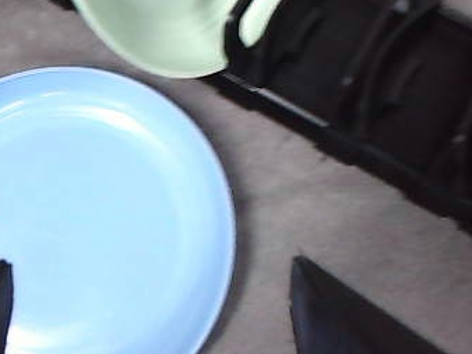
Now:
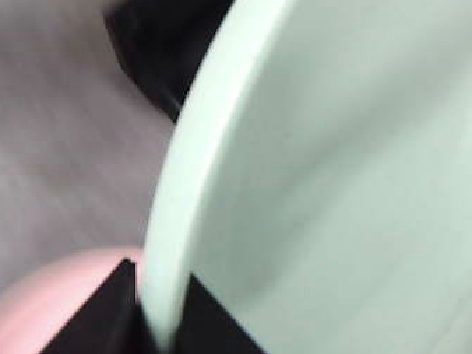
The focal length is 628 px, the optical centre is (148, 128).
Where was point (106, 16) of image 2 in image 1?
out of view
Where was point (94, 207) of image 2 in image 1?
out of view
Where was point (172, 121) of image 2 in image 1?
out of view
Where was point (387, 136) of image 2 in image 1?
out of view
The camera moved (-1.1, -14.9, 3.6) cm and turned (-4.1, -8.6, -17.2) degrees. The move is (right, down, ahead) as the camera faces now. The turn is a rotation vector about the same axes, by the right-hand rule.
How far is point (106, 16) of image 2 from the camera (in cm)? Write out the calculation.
Match in image 1: out of view, so can't triangulate
Depth by eye ≈ 33.7 cm
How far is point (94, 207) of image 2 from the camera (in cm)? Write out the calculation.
Match in image 1: out of view, so can't triangulate
Depth by eye ≈ 38.6 cm
